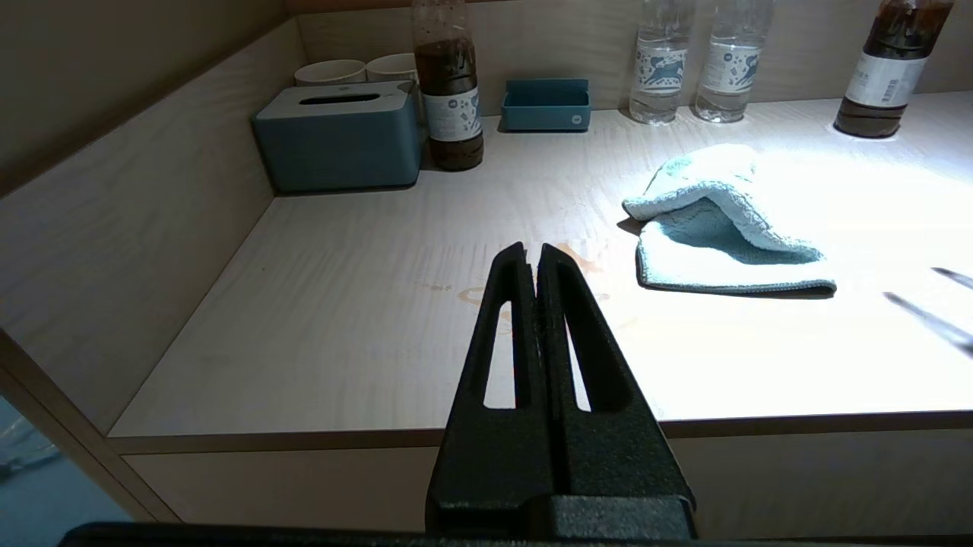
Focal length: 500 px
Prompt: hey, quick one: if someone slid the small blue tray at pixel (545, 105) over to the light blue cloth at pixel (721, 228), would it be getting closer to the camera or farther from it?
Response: closer

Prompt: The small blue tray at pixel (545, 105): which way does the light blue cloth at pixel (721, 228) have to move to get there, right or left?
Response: left

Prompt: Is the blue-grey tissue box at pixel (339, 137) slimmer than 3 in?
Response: no

